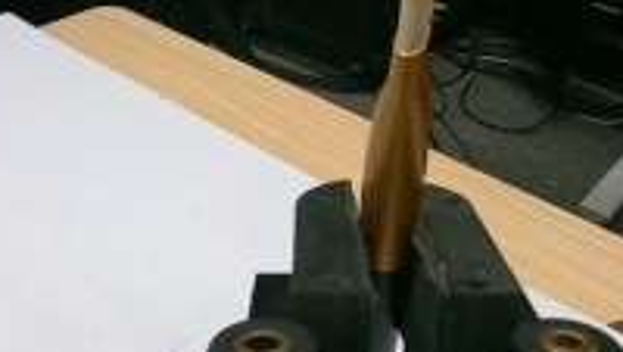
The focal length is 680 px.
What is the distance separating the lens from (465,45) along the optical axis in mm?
2010

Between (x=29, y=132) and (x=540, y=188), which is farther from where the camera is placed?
(x=540, y=188)

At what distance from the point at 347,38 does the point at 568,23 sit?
724mm

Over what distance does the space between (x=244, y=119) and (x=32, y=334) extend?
23.3 centimetres

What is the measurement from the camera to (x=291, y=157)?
0.468 meters

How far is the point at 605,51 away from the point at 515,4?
29.8 centimetres

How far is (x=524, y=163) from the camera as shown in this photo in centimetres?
156.2

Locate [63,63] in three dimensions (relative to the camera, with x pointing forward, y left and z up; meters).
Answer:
(0.519, 0.188, 0.085)

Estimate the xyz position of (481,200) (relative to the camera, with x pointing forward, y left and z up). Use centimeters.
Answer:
(43.5, -11.0, -1.6)

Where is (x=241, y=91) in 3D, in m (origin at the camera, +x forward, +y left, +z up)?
(0.533, 0.054, 0.065)

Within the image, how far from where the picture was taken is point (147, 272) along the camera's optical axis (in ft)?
1.148

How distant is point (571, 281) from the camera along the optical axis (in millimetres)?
380

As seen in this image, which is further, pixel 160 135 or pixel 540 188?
pixel 540 188

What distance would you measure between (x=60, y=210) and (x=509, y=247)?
10.33 inches

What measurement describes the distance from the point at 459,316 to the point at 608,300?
0.334 m

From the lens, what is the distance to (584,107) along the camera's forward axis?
176.2 centimetres

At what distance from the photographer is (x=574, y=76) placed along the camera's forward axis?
1.894 meters

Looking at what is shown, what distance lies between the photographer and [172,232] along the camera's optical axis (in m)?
0.375

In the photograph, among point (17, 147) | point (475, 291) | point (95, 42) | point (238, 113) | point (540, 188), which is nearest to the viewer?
point (475, 291)

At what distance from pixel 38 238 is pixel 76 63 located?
0.195 m

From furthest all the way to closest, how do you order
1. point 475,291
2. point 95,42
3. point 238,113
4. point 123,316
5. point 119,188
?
point 95,42
point 238,113
point 119,188
point 123,316
point 475,291

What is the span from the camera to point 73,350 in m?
0.309

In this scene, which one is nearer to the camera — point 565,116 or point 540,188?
point 540,188
